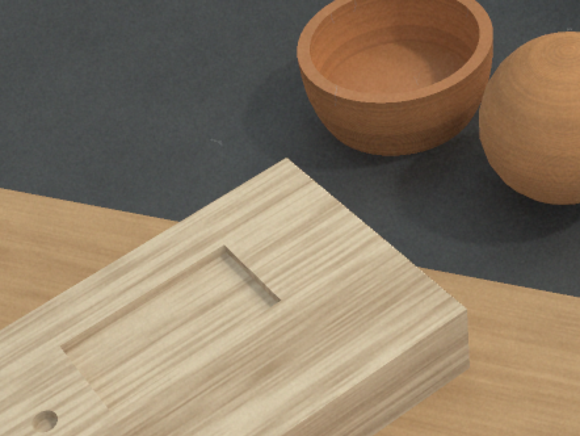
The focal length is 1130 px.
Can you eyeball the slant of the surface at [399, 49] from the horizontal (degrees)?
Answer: 1 degree
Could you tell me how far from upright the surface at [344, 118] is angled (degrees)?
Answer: 6 degrees
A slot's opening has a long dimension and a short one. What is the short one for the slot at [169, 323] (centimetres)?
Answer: 2.9 centimeters
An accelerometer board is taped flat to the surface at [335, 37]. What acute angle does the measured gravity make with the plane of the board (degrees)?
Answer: 6 degrees
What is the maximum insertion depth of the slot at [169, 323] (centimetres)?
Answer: 0.4 centimeters
